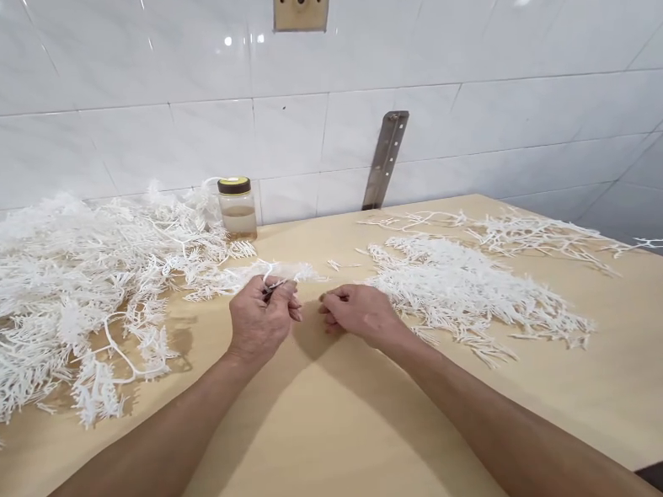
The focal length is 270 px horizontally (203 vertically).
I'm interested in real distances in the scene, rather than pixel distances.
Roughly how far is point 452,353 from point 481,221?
1.461 ft

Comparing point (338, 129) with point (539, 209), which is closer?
point (338, 129)

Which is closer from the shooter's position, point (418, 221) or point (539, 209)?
point (418, 221)

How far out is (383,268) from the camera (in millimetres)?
544

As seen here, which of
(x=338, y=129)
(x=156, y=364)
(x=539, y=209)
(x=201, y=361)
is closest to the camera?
(x=156, y=364)

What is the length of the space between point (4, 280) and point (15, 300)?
0.044 metres

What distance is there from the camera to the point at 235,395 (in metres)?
0.257

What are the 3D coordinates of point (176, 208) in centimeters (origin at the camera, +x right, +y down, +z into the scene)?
(-30.1, -10.6, 46.9)

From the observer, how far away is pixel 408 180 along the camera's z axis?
0.749 metres

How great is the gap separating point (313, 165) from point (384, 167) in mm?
181

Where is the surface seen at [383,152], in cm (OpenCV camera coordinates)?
(11.3, -29.4, 67.2)

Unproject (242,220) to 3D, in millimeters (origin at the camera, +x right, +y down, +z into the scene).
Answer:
(-187, -79, 544)

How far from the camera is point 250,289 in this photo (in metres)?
0.314

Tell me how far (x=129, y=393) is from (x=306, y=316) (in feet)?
0.849

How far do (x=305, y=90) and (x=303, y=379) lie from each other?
0.623m

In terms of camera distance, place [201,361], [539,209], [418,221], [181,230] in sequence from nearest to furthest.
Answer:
[201,361] → [181,230] → [418,221] → [539,209]

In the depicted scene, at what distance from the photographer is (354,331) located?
35.0 centimetres

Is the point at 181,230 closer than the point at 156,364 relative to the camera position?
No

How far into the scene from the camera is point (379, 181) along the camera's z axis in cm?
72.6

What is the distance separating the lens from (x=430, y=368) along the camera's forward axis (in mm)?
305

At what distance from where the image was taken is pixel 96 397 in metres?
0.249

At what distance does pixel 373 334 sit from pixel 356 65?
0.608 m

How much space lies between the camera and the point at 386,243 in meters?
0.622
